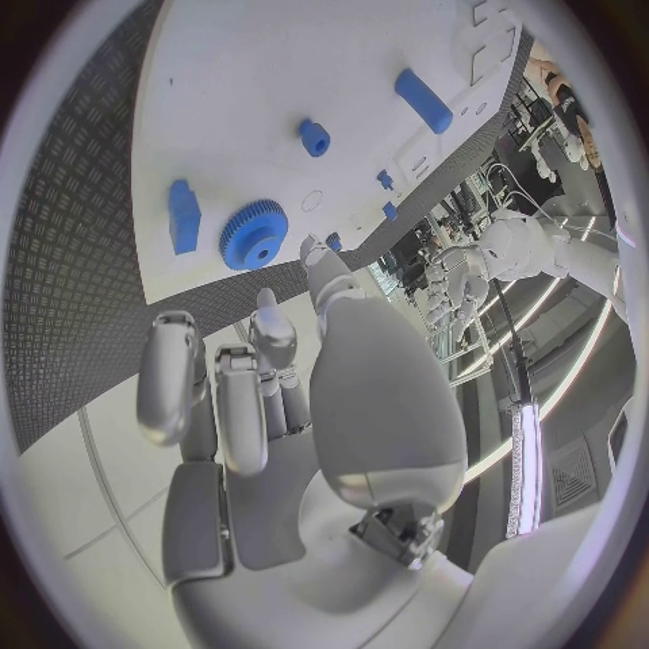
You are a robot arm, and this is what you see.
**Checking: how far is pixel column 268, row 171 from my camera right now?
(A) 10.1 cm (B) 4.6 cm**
A

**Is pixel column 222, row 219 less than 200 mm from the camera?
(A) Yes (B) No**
A

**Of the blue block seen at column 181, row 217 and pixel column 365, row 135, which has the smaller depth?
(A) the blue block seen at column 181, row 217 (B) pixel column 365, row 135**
A

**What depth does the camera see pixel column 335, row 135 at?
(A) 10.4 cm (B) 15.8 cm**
A

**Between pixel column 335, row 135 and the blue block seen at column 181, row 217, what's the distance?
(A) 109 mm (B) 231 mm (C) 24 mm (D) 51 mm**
A

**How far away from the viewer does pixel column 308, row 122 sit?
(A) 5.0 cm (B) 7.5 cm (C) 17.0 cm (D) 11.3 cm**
B

